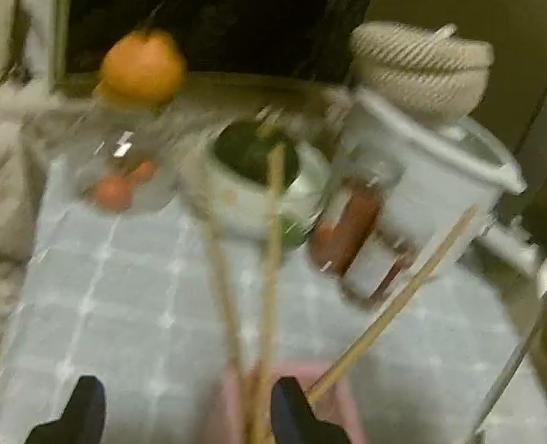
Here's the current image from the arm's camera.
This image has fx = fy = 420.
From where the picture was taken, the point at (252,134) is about 18.1 in away.
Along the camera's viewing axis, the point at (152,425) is 10.6 in out.
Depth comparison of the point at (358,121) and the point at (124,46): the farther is the point at (358,121).
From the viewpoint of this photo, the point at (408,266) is 16.3 in away.
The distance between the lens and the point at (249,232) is 17.7 in.
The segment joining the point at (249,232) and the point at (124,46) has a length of 9.0 in.
